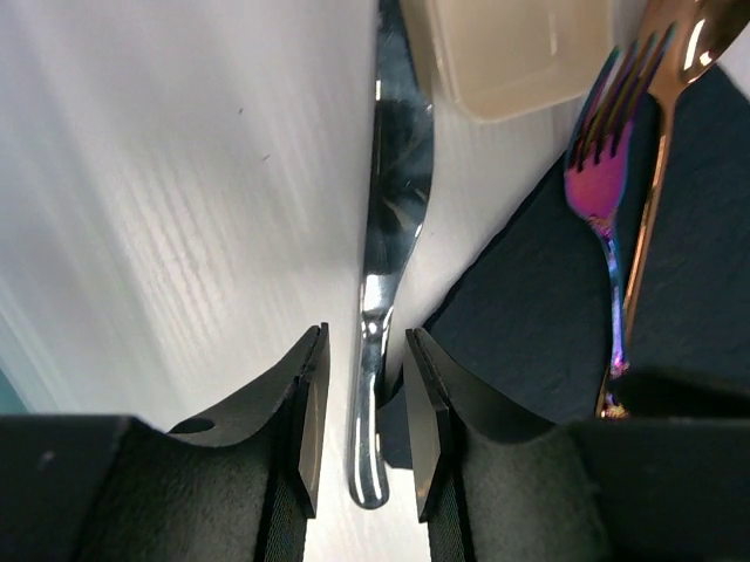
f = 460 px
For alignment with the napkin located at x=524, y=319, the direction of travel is right.
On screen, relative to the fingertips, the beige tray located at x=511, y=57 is higher.
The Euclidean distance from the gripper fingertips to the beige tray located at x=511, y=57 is 10.3 cm.
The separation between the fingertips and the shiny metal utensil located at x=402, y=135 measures 7.0 cm.
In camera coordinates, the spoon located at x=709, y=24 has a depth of 14.4 cm.
